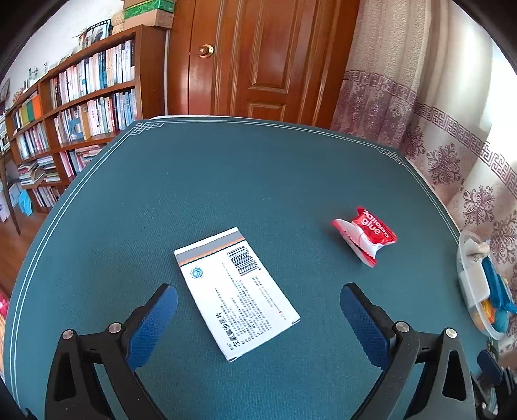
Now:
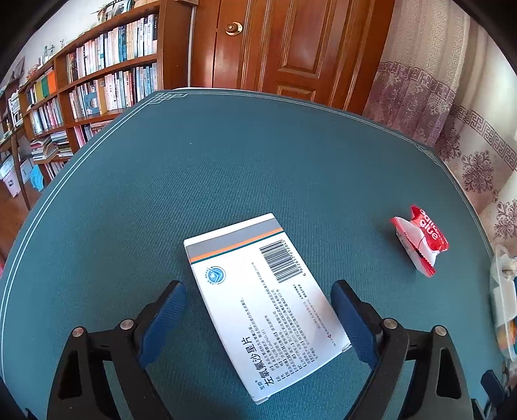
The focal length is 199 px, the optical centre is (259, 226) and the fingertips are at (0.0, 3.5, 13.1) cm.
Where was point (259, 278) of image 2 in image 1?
[227, 273]
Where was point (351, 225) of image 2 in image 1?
[299, 230]
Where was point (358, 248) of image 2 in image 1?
[304, 247]
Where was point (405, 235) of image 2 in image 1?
[346, 233]
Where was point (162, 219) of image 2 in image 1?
[153, 236]
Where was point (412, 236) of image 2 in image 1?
[352, 234]
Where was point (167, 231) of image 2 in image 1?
[158, 246]
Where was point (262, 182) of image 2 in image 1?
[228, 200]
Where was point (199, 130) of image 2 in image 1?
[174, 160]
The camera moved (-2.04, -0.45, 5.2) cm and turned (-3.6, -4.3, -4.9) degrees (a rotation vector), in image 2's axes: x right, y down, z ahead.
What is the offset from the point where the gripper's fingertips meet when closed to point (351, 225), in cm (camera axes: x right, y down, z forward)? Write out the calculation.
Same point in image 1: (299, 230)
Lens distortion: too large to triangulate
Depth by eye: about 16.8 cm
Right of the camera: about 8.3 cm
Down from the camera: about -0.1 cm
From the fingertips = (right, down, depth) - fingertips = (8.3, -0.1, 16.8) - (0.0, 3.5, 13.1) = (8.3, -3.6, 3.7) cm
Is that point where the fingertips would close? no
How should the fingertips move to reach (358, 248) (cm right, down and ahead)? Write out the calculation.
Same point in image 1: (304, 247)
Lens distortion: too large to triangulate
Depth by eye: about 15.5 cm
Right of the camera: about 8.4 cm
Down from the camera: about 1.8 cm
From the fingertips = (right, down, depth) - fingertips = (8.4, 1.8, 15.5) - (0.0, 3.5, 13.1) = (8.4, -1.7, 2.4) cm
Is that point where the fingertips would close? no
